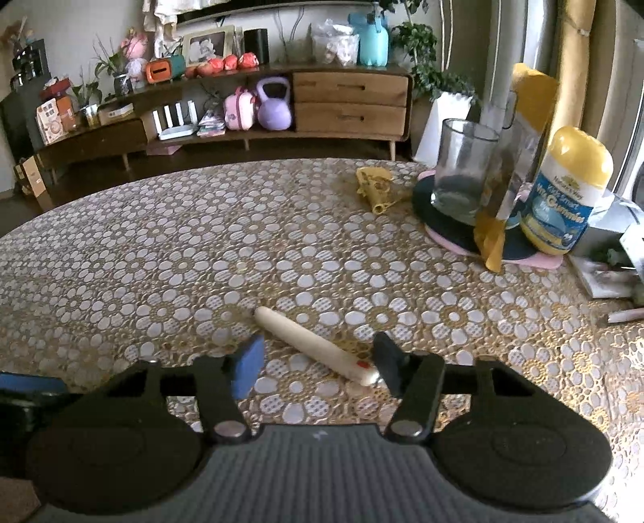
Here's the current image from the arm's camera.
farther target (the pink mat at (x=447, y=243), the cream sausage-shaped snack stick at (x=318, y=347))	pink mat
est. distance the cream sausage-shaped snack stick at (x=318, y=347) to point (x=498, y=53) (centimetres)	146.5
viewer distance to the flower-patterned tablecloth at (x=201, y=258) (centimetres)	22.2
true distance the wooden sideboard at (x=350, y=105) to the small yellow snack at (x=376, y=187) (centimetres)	109.3
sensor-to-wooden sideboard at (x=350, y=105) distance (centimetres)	117.6
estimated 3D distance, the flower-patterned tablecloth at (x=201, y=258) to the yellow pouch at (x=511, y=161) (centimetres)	24.1
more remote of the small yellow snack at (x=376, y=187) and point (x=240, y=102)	point (x=240, y=102)
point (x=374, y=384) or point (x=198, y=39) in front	point (x=374, y=384)
